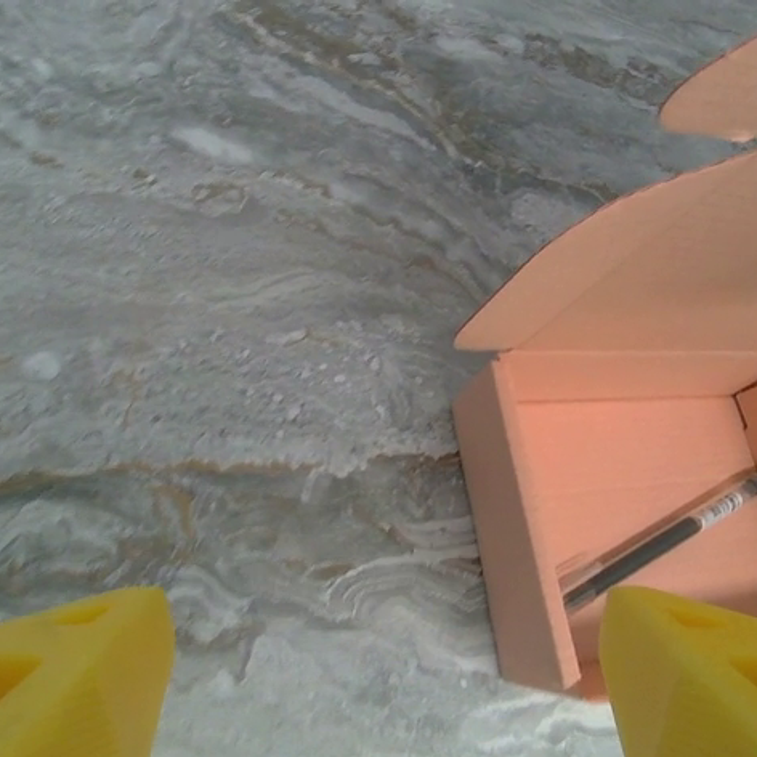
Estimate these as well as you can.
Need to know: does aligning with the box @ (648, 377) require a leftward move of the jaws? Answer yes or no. no
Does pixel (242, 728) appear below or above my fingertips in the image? below
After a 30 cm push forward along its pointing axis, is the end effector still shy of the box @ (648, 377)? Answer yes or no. no
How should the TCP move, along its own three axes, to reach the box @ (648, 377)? right 10.6 cm, down 3.4 cm, forward 16.1 cm
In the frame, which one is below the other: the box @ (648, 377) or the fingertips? the fingertips
